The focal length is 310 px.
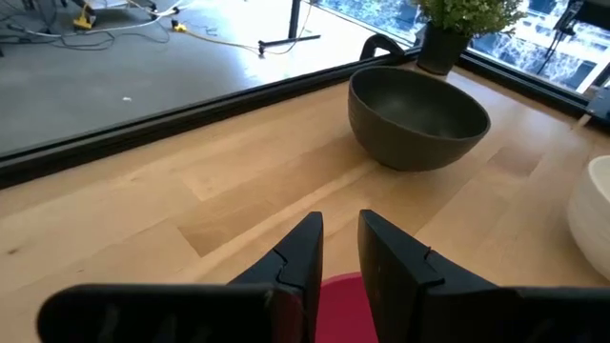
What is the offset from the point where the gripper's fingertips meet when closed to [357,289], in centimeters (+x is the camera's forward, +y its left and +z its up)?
(4.4, -1.5, -3.8)

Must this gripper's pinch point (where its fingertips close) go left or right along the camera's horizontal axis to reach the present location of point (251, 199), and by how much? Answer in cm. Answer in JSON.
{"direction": "left", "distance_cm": 6.1}

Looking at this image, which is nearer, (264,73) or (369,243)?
(369,243)

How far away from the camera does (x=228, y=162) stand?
0.310 metres

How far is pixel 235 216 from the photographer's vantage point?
0.264 m

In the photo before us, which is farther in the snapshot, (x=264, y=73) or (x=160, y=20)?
(x=160, y=20)

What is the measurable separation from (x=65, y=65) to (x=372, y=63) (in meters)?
2.171

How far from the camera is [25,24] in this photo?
2.176m

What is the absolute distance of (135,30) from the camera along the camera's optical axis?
2.467 metres

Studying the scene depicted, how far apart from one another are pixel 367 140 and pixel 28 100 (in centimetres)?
200.9

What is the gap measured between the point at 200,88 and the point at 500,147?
191.3 cm

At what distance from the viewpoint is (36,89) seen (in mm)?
1676

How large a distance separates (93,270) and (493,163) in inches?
17.33

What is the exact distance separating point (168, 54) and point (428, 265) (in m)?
2.595

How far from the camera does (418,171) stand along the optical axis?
14.07 inches

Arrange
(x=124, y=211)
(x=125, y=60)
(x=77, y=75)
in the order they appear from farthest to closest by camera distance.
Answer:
(x=125, y=60) → (x=77, y=75) → (x=124, y=211)

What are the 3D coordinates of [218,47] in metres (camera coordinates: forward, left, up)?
(2.507, 0.726, 1.043)

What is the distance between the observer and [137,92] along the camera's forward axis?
182.7cm

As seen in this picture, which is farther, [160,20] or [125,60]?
[160,20]

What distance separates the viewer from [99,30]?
231.8 cm

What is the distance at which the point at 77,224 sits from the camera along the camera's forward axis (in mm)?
230

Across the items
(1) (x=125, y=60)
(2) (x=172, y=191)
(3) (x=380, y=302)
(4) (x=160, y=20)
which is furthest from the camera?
(4) (x=160, y=20)

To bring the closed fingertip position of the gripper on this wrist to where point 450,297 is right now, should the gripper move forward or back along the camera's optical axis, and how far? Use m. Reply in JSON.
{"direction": "back", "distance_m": 0.062}

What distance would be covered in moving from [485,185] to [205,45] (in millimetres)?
2597

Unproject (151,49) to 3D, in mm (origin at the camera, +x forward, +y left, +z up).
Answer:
(2269, 1161, 934)

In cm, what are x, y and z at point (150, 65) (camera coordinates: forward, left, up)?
(209.0, 107.5, 74.9)

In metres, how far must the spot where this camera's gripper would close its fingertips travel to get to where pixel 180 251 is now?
0.165
